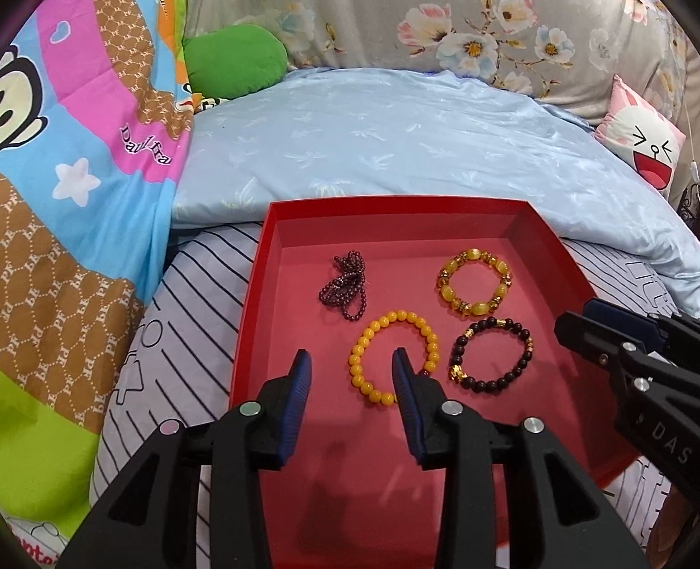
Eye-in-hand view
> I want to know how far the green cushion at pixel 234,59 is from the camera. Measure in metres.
around 0.53 metres
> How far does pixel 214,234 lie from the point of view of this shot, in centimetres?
around 26 centimetres
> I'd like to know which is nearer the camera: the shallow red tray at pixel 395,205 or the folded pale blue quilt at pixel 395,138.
the shallow red tray
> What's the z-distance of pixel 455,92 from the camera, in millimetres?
around 606 millimetres
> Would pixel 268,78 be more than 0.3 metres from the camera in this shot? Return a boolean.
true
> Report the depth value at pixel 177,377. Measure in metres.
around 0.16 metres
